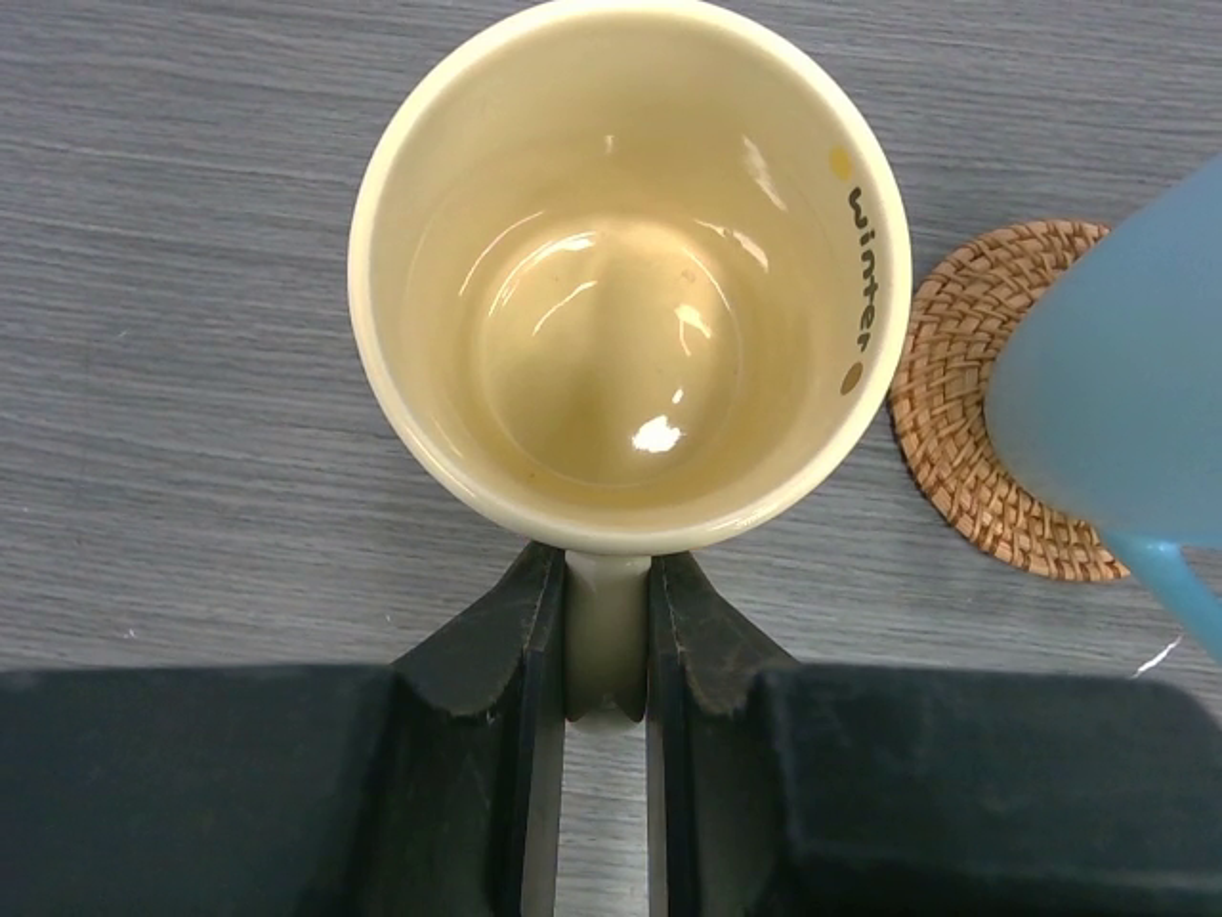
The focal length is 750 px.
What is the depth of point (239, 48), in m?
0.231
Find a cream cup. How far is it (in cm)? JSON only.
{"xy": [631, 287], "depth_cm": 14.1}
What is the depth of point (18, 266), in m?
0.218
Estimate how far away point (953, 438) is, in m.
0.212
